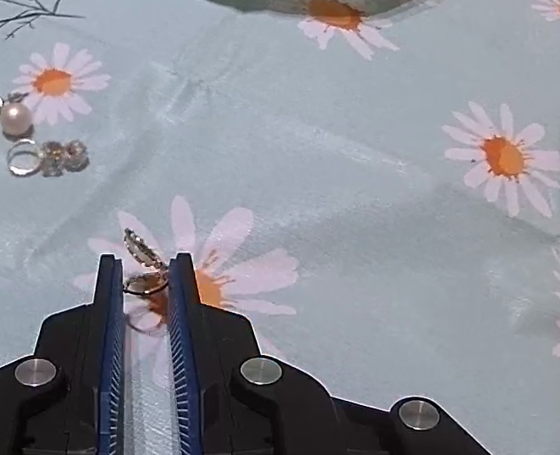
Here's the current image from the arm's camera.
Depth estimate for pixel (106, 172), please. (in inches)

6.5 in or so.

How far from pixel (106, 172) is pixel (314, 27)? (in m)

Best guess: 0.116 m.

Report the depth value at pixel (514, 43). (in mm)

Maybe 232 mm.

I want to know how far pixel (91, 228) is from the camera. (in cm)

Depth: 15.3 cm.

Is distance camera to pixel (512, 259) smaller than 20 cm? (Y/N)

Y

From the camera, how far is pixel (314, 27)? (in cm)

Somewhere near 22.0 cm.

